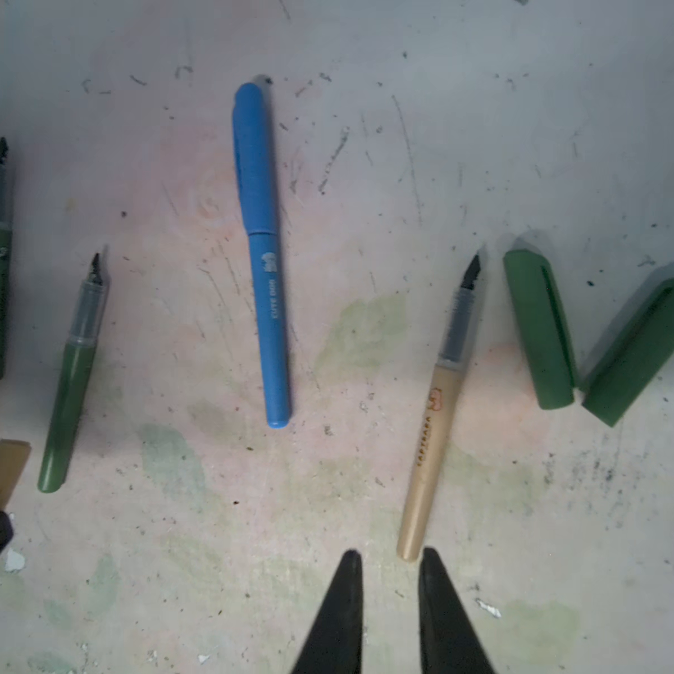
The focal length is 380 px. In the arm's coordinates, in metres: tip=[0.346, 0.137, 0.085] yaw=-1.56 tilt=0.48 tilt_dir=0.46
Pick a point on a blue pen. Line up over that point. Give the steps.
Blue pen: at (254, 160)
Going straight down, the gripper lands at: (418, 473)
Error right in the image: about -0.071 m
Error up in the image: about 0.124 m
Image right, in the arm's axes = (cos(yaw), sin(yaw)) = (cos(-1.56), sin(-1.56)) = (0.011, -1.000)
Image up, in the arm's axes = (-sin(yaw), cos(yaw)) = (1.000, 0.011)
Move = error right * image right + error up * image up = -0.071 * (0.011, -1.000) + 0.124 * (1.000, 0.011) = (0.123, 0.072) m
Goal = tip + move = (0.346, 0.137) + (0.123, 0.072) = (0.469, 0.209) m
Length of the move = sqrt(0.123^2 + 0.072^2) = 0.143 m
Already lined up (within 0.02 m)? 0.143 >= 0.02, so no
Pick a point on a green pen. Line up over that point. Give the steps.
Green pen: at (81, 342)
Going straight down, the gripper lands at: (418, 473)
Error right in the image: about -0.171 m
Error up in the image: about 0.050 m
Image right, in the arm's axes = (cos(yaw), sin(yaw)) = (cos(-1.56), sin(-1.56)) = (0.011, -1.000)
Image up, in the arm's axes = (-sin(yaw), cos(yaw)) = (1.000, 0.011)
Move = error right * image right + error up * image up = -0.171 * (0.011, -1.000) + 0.050 * (1.000, 0.011) = (0.048, 0.172) m
Goal = tip + move = (0.346, 0.137) + (0.048, 0.172) = (0.394, 0.309) m
Length of the move = sqrt(0.048^2 + 0.172^2) = 0.179 m
Already lined up (within 0.02 m)? 0.179 >= 0.02, so no
